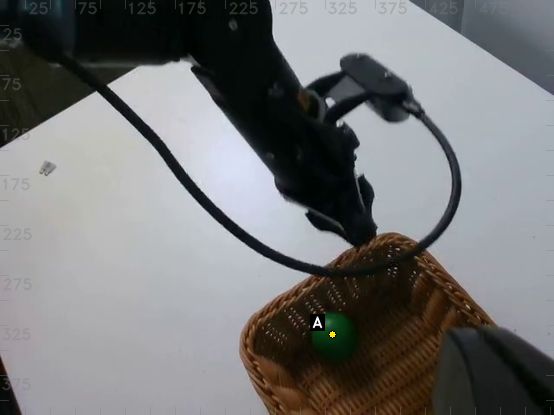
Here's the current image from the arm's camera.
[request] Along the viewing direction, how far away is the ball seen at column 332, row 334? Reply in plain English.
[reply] In camera coordinates, the ball seen at column 332, row 334 has a depth of 19.7 inches.
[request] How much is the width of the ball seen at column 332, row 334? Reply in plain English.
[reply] The estimated width of the ball seen at column 332, row 334 is 1.7 inches.
